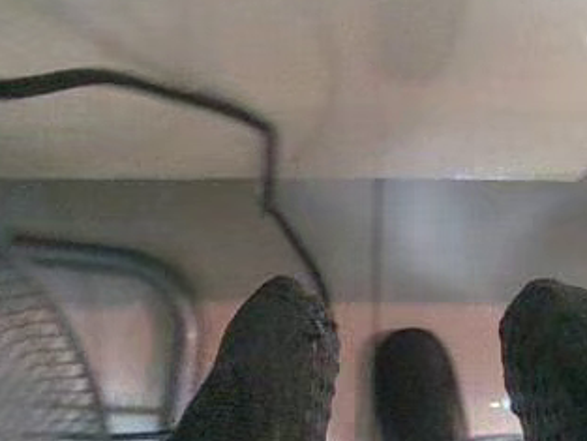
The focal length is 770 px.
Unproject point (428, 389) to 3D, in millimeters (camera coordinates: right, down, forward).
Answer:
(108, 134, 585)

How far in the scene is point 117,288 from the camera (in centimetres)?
63.2

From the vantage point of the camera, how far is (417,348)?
601mm

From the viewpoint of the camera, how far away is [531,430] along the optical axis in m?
0.09

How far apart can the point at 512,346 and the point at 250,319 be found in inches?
1.35

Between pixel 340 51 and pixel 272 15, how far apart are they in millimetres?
46

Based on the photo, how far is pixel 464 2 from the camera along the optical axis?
0.28 m

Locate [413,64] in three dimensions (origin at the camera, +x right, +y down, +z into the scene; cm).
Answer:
(5.6, -7.2, 35.0)

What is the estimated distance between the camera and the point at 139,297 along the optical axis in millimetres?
633

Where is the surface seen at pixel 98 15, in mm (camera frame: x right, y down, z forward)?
(-74, -78, 303)

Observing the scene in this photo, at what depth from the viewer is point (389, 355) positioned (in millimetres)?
603

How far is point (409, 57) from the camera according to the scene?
34.3 cm

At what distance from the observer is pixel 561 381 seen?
0.08m

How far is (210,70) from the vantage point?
0.36 m
